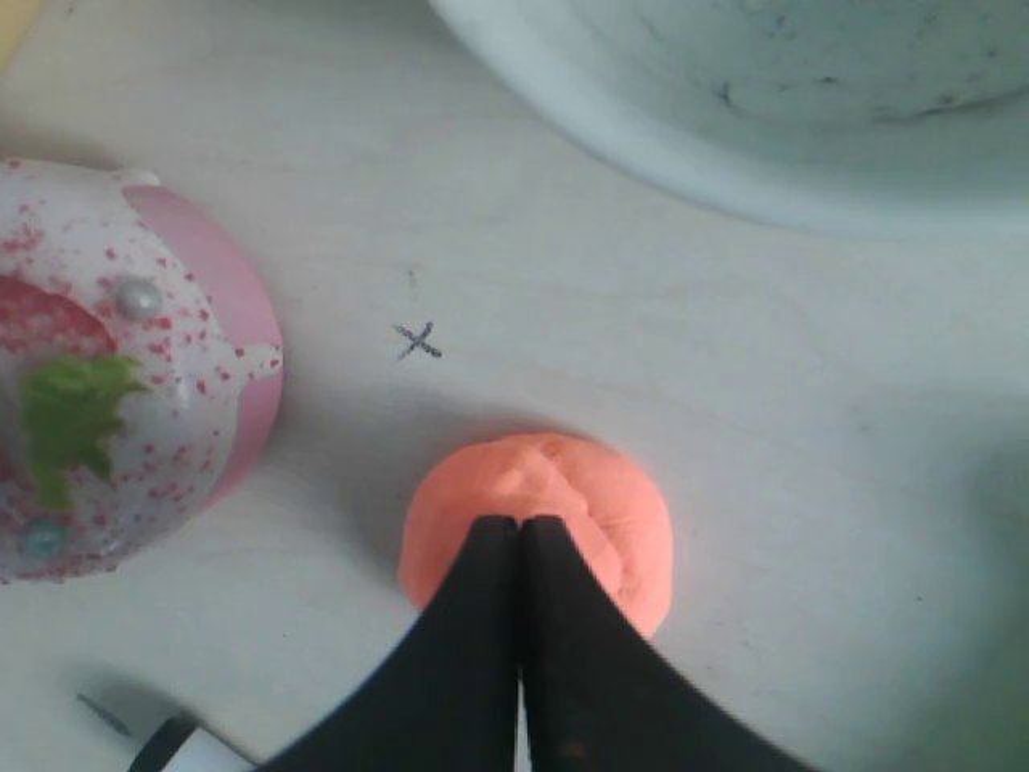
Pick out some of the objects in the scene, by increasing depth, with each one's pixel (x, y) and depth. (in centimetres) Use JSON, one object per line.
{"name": "green object", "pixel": [69, 406], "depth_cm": 10.4}
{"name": "orange clay lump", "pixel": [616, 517], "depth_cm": 13.0}

